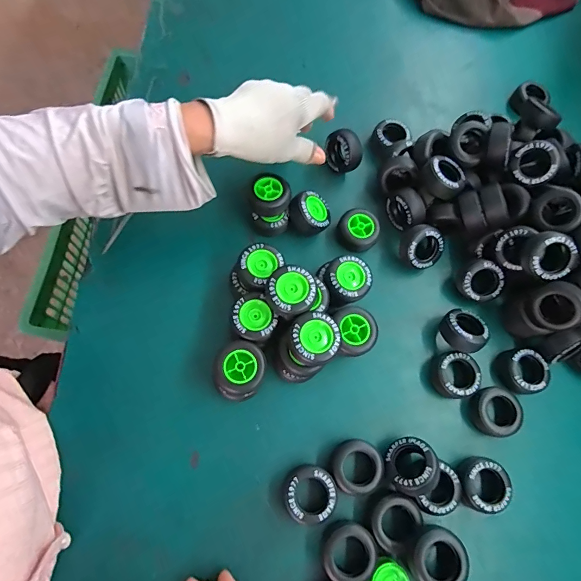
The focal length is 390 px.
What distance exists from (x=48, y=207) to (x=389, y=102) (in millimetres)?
466

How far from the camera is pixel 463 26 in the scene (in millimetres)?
585

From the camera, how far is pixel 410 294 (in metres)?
0.457

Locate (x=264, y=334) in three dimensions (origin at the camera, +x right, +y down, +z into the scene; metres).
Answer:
(-0.025, 0.042, 0.370)

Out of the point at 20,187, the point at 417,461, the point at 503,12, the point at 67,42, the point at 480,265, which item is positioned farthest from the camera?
the point at 67,42

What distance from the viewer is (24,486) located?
0.760 feet

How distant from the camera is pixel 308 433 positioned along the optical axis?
38.7 cm

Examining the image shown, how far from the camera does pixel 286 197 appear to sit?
1.370 ft

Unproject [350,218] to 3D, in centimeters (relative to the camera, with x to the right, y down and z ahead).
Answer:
(6.9, -8.3, 44.4)

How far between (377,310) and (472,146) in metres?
0.235

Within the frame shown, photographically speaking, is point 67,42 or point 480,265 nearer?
point 480,265

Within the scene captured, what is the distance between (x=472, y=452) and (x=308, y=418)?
0.177 meters

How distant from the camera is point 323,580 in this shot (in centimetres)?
35.4

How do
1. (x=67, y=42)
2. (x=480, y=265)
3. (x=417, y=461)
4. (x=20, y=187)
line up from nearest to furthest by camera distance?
(x=20, y=187) < (x=417, y=461) < (x=480, y=265) < (x=67, y=42)

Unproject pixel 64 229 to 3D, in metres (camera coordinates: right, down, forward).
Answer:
(-0.419, -0.113, 0.718)

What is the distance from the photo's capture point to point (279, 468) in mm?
376

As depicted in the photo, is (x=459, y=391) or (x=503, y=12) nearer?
(x=459, y=391)

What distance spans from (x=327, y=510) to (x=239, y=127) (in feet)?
1.148

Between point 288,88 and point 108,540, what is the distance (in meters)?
0.439

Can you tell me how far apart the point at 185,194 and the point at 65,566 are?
33.0 centimetres

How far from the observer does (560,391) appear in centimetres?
43.8

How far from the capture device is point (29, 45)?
1464mm

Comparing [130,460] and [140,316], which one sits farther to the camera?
[140,316]
